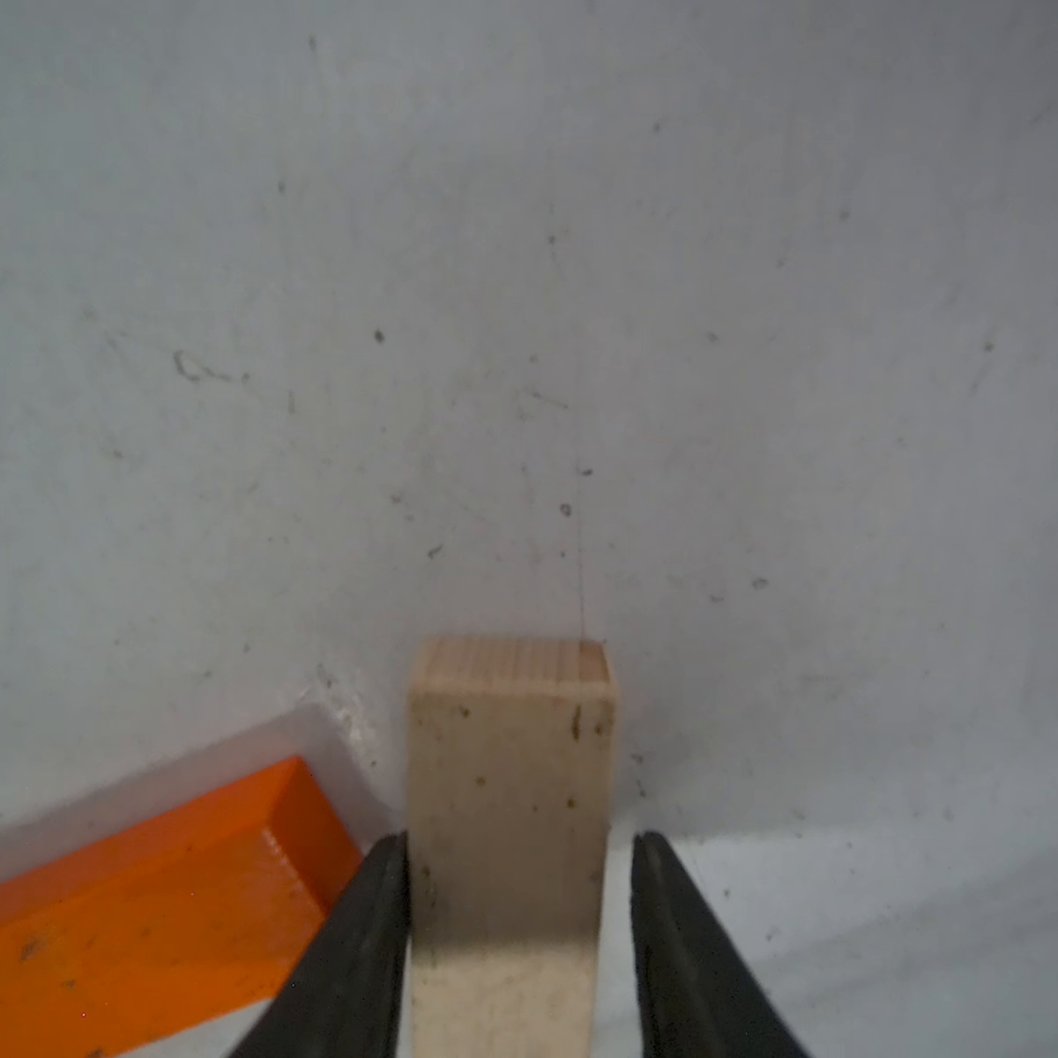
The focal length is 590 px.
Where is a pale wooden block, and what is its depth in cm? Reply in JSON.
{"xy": [510, 703], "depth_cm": 7.8}
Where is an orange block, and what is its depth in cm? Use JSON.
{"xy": [128, 942], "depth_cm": 9.0}
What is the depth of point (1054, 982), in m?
0.108
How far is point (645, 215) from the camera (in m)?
0.075
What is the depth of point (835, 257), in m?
0.076
